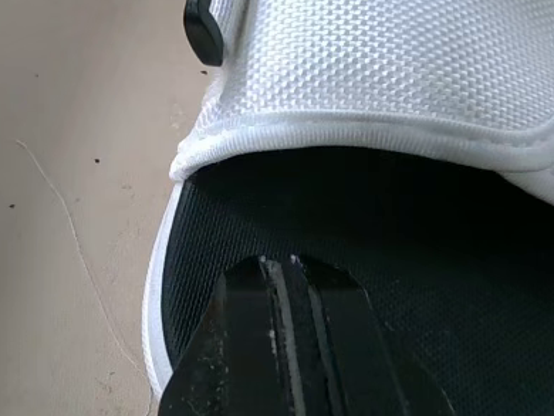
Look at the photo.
> What distance separates the point at (317, 219) from the camera? (Unit: millimetres) A rough figure will do. Number only.
108
> Can you tell me which is farther away, the point at (384, 372) or the point at (433, 94)?
point at (433, 94)
> Which is further off, the point at (105, 51) or the point at (517, 274)?
point at (105, 51)
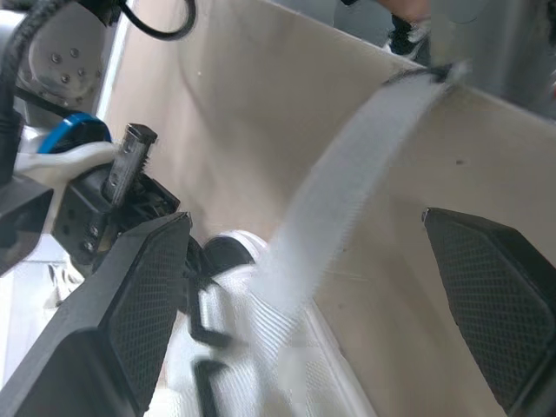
> What distance separates the point at (359, 307) from the camera? (Unit: millimetres) A rough figure will do. Number only.
136
> Can you tell me which is farther away, the point at (293, 154) or the point at (445, 167)?
point at (293, 154)
> Which is further off, the point at (200, 73) or the point at (237, 201)?
point at (200, 73)
